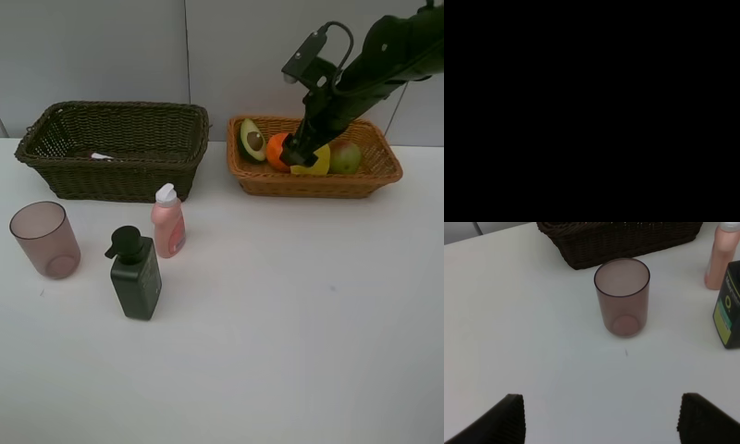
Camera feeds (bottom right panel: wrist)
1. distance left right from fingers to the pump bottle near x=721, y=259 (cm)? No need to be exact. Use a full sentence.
The side offset from the fingertips to the pump bottle near x=721, y=259 works out to 17 cm right.
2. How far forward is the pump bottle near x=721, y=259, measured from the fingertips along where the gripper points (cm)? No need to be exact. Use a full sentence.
Along where the gripper points, the separation between its tips and the pump bottle near x=721, y=259 is 29 cm.
